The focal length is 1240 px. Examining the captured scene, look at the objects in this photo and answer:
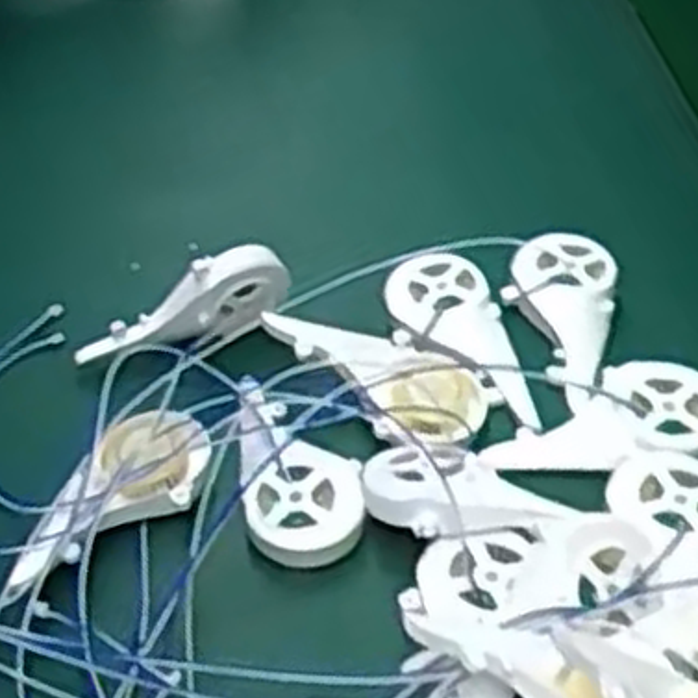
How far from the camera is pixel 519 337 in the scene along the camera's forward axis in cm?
55.4

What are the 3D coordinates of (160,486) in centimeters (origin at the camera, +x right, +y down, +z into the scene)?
(-7.2, 5.2, 47.4)

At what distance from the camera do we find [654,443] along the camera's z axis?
1.593 ft

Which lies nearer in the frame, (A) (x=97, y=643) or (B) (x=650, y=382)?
(A) (x=97, y=643)

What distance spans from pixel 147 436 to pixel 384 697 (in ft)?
0.461

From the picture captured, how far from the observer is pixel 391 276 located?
21.55 inches

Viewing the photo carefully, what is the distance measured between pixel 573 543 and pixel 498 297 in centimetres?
14.3

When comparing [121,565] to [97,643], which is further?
[121,565]

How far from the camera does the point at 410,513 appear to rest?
45.2 cm

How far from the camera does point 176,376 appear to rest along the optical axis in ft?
1.636

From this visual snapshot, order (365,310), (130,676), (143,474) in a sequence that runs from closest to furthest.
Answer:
(130,676)
(143,474)
(365,310)

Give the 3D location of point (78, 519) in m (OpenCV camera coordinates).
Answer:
(-0.098, 0.062, 0.454)

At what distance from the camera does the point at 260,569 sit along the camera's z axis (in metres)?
0.472

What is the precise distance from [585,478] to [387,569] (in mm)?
86

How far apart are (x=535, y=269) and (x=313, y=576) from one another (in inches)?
6.91

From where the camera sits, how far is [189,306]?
0.524 meters

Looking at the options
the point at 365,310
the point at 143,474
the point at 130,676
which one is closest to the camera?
the point at 130,676

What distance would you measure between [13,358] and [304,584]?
16.7 centimetres

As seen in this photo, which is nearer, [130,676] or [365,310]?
[130,676]

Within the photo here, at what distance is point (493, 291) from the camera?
545 millimetres

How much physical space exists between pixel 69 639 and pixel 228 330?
15.7cm

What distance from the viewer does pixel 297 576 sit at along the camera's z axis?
46.9 cm

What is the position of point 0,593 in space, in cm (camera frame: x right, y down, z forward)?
(-12.3, 8.6, 44.1)
